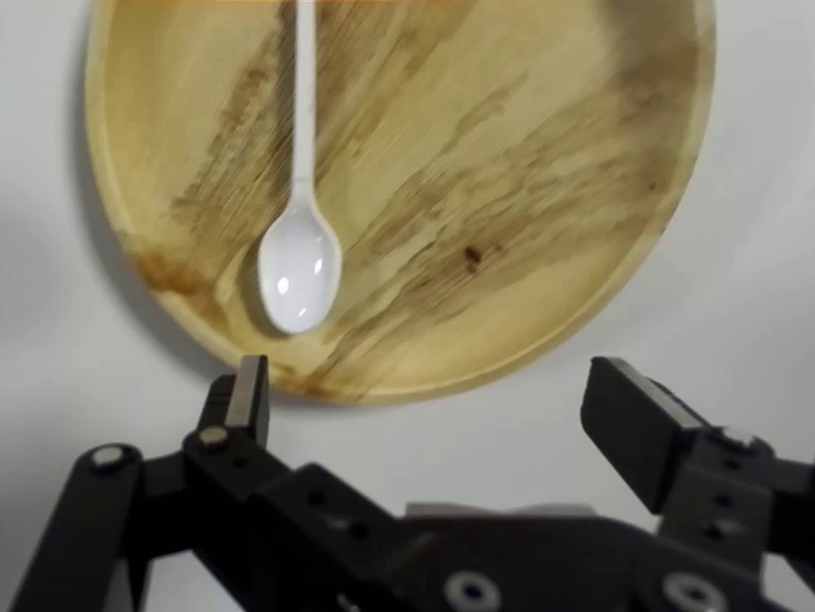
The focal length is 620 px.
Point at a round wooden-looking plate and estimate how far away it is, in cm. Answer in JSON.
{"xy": [521, 161], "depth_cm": 28.0}
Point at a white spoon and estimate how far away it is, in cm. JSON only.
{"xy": [300, 263], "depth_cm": 29.1}
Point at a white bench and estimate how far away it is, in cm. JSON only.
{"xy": [428, 450], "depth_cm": 37.3}
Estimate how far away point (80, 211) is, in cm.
31.3
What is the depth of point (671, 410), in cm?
13.2
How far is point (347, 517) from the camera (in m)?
0.090
